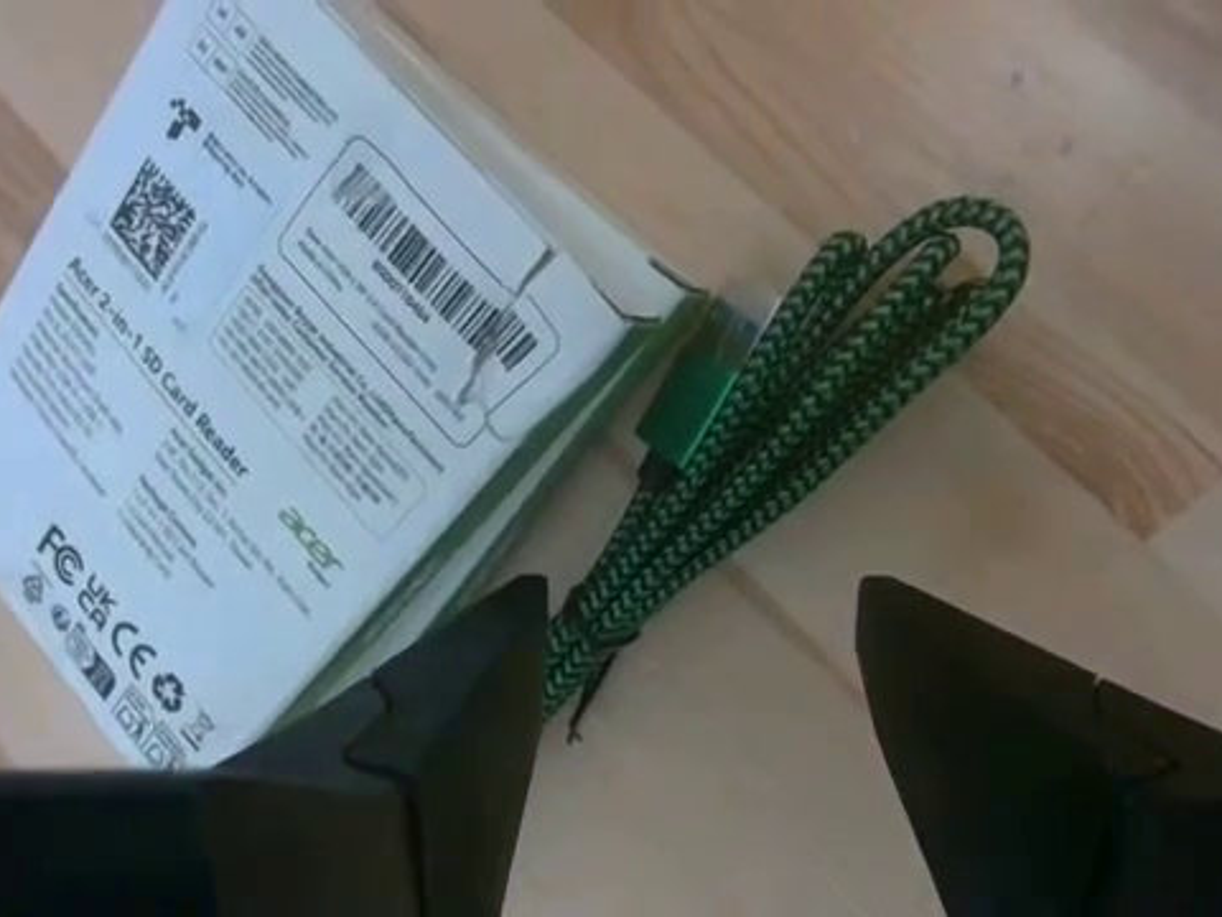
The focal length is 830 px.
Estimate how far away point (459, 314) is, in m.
0.107
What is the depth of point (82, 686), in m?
0.140
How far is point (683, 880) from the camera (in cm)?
14.3
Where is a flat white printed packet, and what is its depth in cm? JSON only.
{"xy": [294, 332], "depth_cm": 11.6}
